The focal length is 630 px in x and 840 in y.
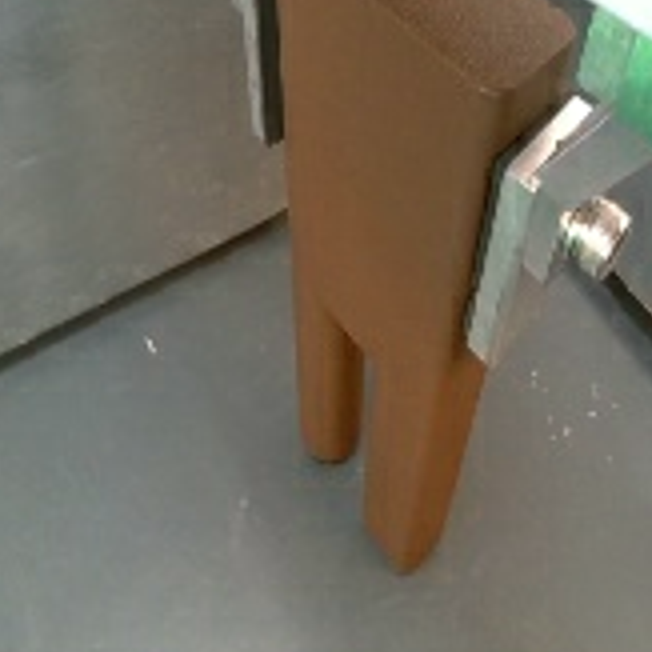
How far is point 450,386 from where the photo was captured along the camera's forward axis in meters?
0.15

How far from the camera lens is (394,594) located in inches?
8.51

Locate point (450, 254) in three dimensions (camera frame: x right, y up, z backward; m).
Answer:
(0.024, 0.011, -0.123)

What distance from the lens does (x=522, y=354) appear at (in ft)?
0.86

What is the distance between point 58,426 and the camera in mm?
251

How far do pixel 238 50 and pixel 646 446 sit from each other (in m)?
0.21

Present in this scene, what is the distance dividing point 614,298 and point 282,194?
0.15 m

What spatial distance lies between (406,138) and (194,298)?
177 mm

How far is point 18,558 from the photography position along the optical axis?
22.5 cm

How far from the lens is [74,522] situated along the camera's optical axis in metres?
0.23

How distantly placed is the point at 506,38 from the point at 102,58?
201 millimetres

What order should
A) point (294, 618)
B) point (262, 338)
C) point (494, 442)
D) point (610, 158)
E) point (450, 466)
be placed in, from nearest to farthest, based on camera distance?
point (610, 158) → point (450, 466) → point (294, 618) → point (494, 442) → point (262, 338)

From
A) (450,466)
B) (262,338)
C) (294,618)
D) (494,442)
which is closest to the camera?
(450,466)

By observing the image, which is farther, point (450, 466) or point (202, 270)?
point (202, 270)

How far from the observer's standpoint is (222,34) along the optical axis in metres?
0.28

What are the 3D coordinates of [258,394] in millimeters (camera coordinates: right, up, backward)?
(-27, -21, -256)

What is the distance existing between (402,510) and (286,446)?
0.212 ft

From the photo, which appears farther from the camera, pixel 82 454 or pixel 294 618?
pixel 82 454

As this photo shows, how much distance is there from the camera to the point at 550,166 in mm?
100

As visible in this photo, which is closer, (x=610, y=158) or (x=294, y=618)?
(x=610, y=158)

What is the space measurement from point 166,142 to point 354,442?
127 mm

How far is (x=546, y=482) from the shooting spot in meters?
0.23

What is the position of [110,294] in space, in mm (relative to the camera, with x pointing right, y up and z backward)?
(-92, 10, -269)
